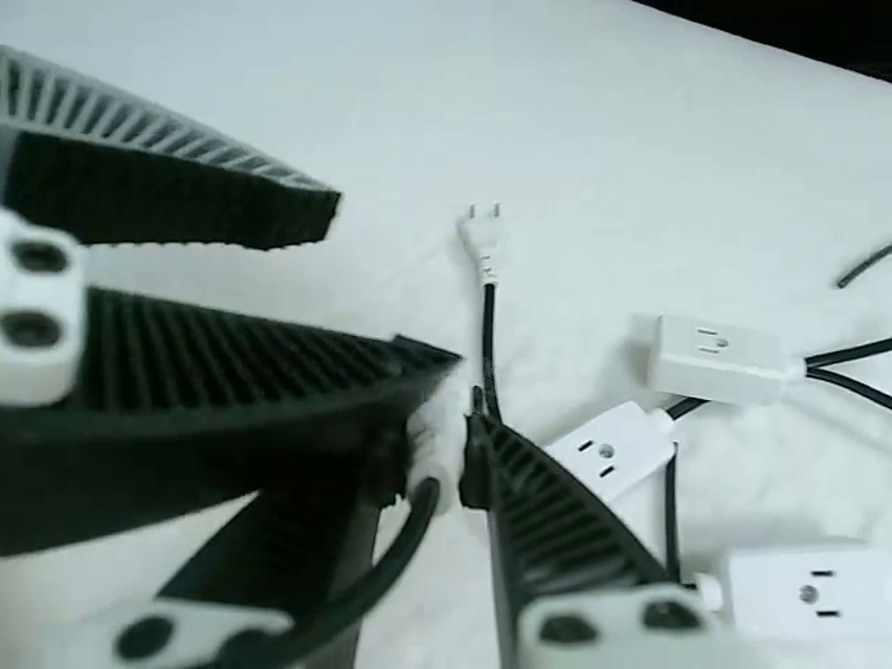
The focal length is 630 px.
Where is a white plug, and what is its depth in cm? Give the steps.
Location: (818, 591)
Edge pixels: (793, 547), (793, 639)
Span in pixels = 639 - 547 = 92 px
Real span: about 3.0 cm
Depth = focal length * real span / span in pixels = 630 * 3.0 / 92 = 20.5 cm
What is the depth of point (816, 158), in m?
0.340
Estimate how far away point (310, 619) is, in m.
0.078
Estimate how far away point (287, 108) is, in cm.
41.1
